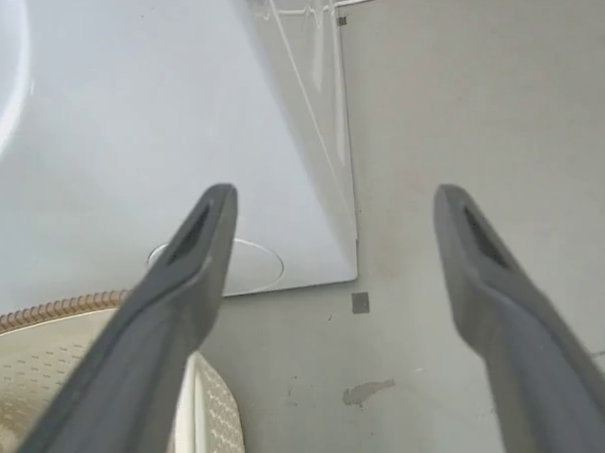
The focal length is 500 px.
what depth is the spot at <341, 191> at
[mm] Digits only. 439
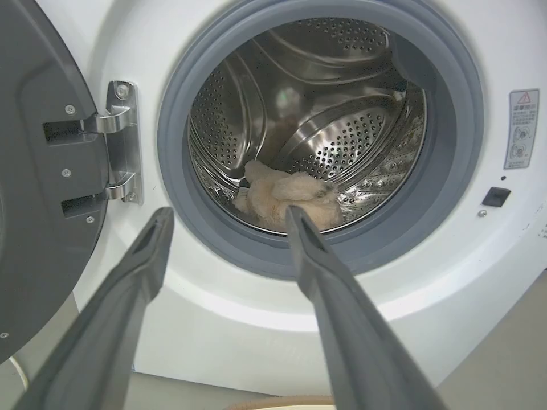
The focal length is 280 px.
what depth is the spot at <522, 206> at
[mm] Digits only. 330
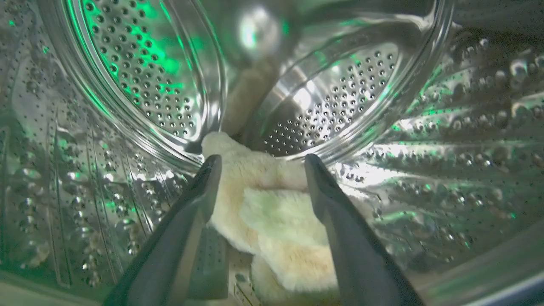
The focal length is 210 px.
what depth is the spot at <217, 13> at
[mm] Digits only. 264
